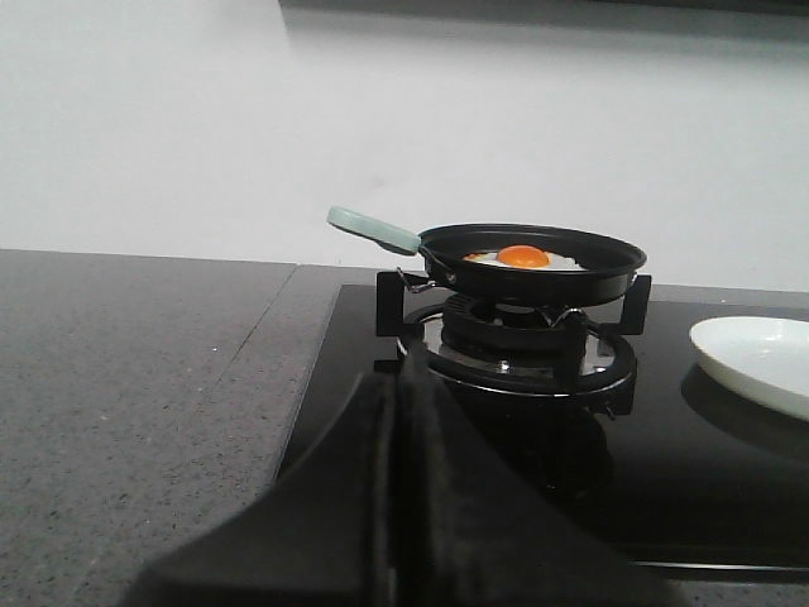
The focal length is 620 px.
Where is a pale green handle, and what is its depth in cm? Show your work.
Location: (395, 239)
Opposite edges: (329, 215), (419, 248)
Span in the image = sqrt((419 - 329)^2 + (248 - 215)^2) = 96 px
True span ≈ 6.2 cm
Distance from the camera = focal length * true span / span in the image = 620 * 6.2 / 96 = 40.0 cm
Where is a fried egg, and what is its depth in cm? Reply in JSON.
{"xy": [521, 256], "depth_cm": 46.6}
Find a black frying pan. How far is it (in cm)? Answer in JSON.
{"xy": [585, 287], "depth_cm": 38.3}
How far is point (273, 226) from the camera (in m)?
0.73
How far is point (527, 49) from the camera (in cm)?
67.7
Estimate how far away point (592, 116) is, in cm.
69.6
